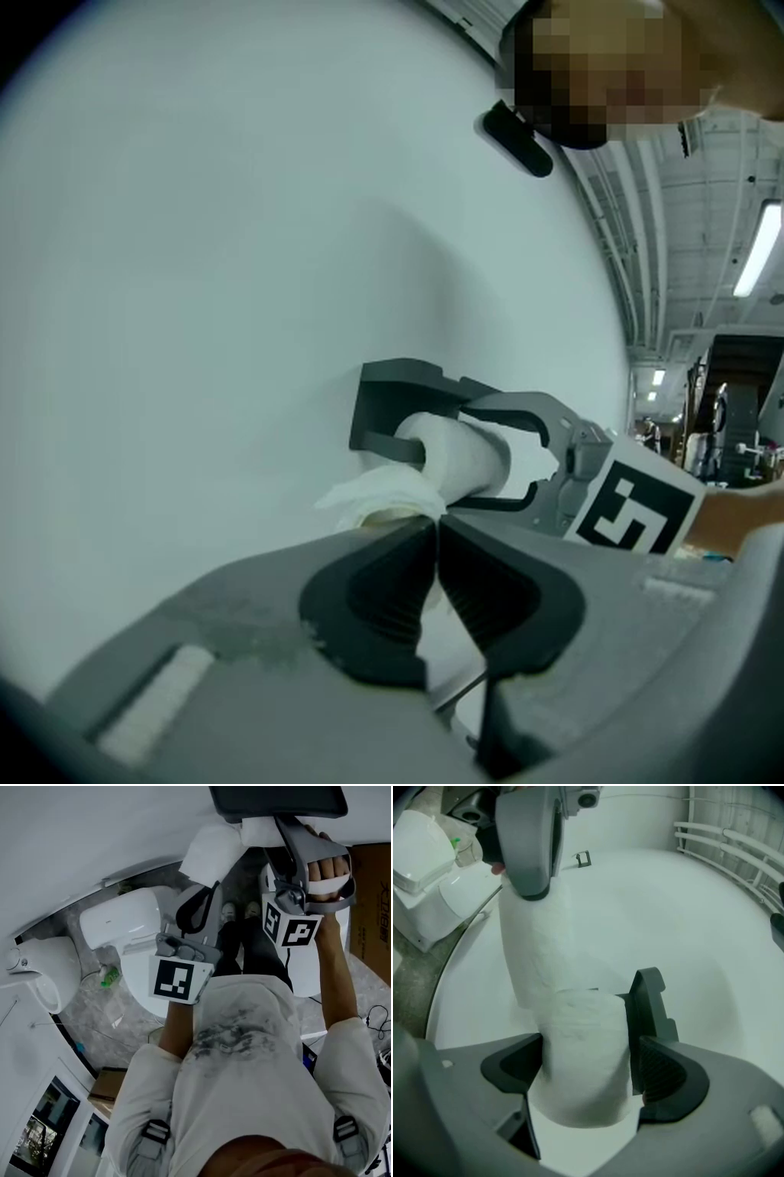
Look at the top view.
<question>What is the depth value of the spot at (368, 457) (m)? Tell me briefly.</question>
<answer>Relative to the camera, the spot at (368, 457) sits at a depth of 0.266 metres.</answer>
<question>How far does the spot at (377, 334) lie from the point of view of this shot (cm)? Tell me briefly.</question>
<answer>The range from the camera to the spot at (377, 334) is 26.3 centimetres.</answer>
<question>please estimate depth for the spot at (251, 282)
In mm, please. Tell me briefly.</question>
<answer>The distance between the lens and the spot at (251, 282) is 188 millimetres.</answer>
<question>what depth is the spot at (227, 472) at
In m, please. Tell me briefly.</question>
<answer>The z-distance from the camera to the spot at (227, 472) is 0.187 metres.</answer>
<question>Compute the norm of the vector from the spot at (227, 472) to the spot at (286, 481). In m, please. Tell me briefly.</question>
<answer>The spot at (227, 472) and the spot at (286, 481) sit about 0.056 metres from each other.</answer>
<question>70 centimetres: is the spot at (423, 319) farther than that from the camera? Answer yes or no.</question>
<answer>no</answer>
